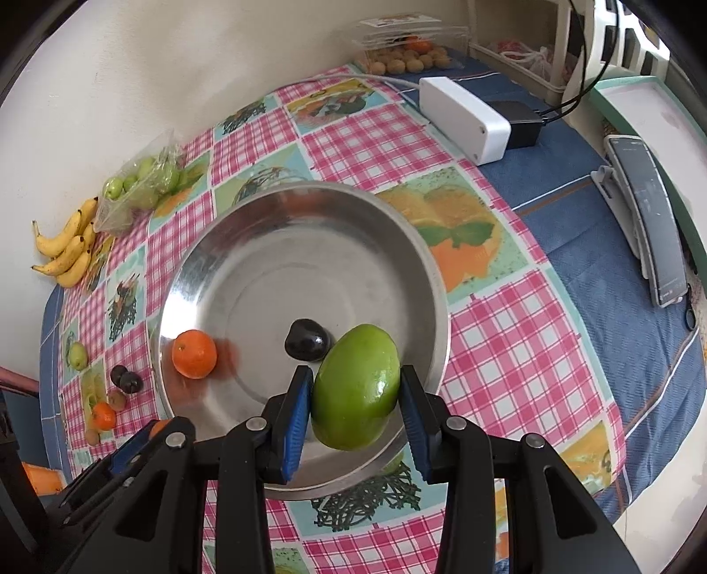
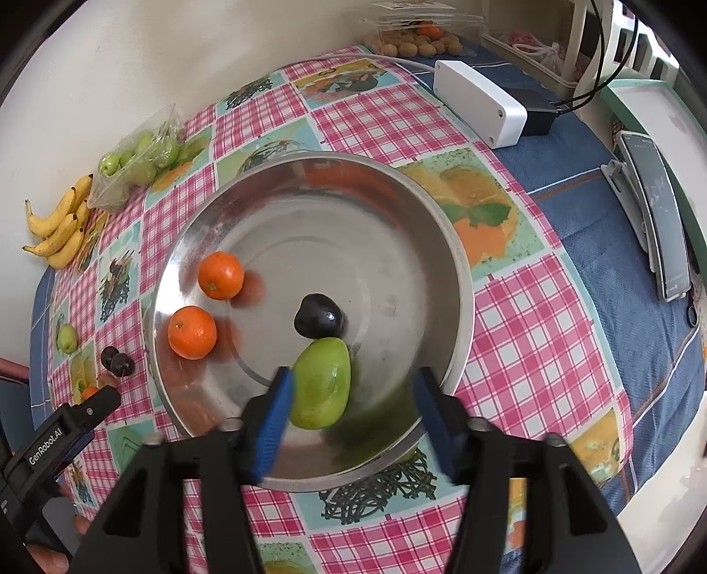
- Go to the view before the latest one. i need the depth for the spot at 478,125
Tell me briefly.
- Estimated at 17.6 centimeters.
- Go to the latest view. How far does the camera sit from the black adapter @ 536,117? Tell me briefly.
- Looks like 17.0 centimeters.
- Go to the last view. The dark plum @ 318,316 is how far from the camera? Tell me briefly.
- Somewhere near 16.1 centimeters.
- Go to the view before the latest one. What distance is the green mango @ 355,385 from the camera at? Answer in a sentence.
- The depth is 10.2 centimeters.
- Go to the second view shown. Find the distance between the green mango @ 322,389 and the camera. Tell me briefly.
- 13.9 centimeters, roughly.
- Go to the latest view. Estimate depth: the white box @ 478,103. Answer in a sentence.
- It's 17.6 centimeters away.
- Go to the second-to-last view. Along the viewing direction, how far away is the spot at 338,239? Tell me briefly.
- 21.3 centimeters or so.
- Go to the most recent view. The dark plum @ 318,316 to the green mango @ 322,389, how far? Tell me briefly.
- Roughly 4.4 centimeters.
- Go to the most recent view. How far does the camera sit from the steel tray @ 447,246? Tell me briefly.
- About 14.7 centimeters from the camera.
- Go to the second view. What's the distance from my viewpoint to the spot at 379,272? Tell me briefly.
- 18.4 centimeters.
